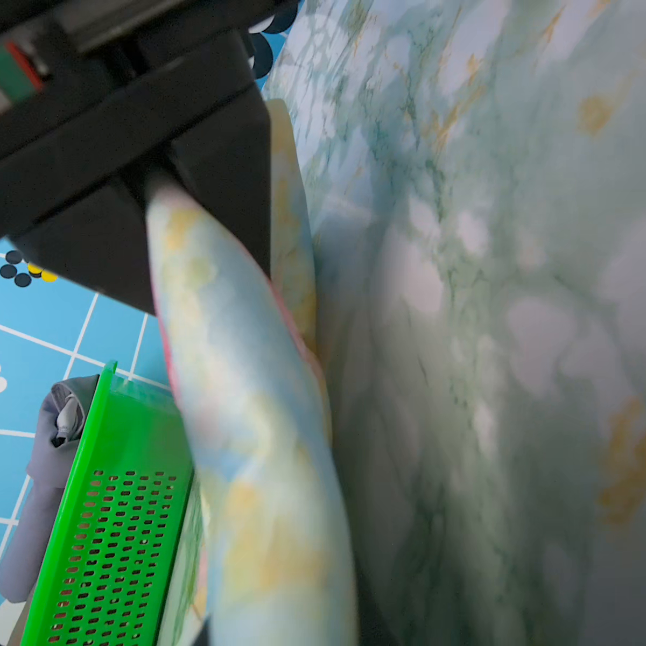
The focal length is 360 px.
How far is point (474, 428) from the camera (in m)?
0.094
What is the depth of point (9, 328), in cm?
52.4
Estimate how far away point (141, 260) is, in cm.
7.3
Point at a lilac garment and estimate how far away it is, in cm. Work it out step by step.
Position in the image: (67, 402)
Endpoints: (7, 599), (74, 378)
Size in the image = sqrt((74 - 7)^2 + (599 - 378)^2) = 231 px
Actual size: about 25.6 cm
Distance from the camera = focal length * actual size / size in the image = 360 * 25.6 / 231 = 39.9 cm
